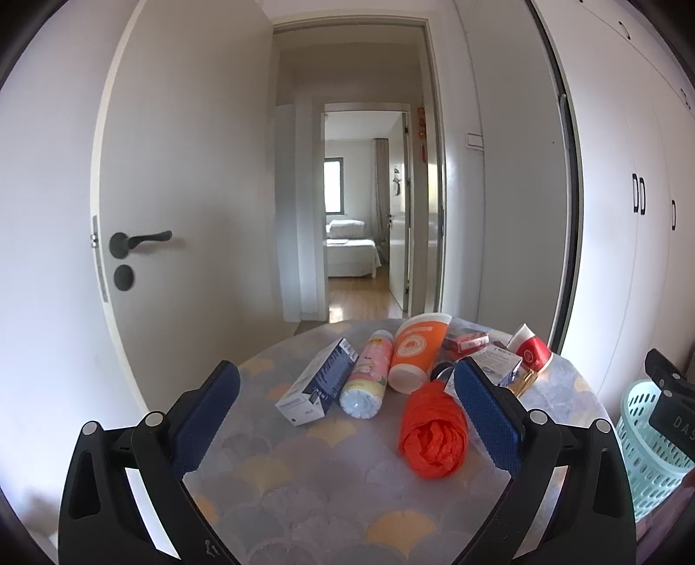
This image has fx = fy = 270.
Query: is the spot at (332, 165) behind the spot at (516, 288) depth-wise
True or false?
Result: True.
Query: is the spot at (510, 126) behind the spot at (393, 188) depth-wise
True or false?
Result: False.
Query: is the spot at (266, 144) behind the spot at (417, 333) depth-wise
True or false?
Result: True.
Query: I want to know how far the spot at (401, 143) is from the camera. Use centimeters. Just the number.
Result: 231.6
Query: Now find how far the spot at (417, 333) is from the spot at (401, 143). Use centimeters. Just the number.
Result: 248.1
